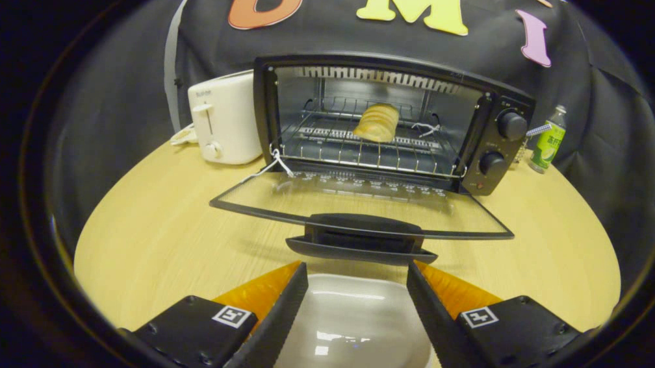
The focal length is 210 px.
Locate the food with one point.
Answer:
(377, 122)

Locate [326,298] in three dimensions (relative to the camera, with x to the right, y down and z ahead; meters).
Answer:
(-0.004, 0.109, 0.154)

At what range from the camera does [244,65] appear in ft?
1.715

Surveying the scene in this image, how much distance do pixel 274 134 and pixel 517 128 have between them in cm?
29.0

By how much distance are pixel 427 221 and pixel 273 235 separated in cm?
17.8

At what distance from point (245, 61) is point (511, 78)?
83.9 centimetres

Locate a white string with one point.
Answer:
[277,156]

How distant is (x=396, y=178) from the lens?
27.2 cm

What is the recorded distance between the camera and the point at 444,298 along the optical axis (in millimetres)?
81

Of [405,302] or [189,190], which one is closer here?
[405,302]

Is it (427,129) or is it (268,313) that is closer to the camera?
(268,313)

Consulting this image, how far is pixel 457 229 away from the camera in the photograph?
8.46 inches

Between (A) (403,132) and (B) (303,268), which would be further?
(A) (403,132)

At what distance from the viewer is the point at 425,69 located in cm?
16.2

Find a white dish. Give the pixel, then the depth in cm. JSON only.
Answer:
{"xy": [355, 337], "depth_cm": 12.4}

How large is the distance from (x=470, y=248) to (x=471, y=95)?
209 millimetres

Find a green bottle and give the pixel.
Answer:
[550, 141]

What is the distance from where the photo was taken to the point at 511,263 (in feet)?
0.530

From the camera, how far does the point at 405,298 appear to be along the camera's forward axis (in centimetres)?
14.7

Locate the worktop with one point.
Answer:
(160, 239)

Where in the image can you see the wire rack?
(361,152)

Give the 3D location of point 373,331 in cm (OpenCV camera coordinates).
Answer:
(3.1, 13.4, 12.6)

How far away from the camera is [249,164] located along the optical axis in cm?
33.8
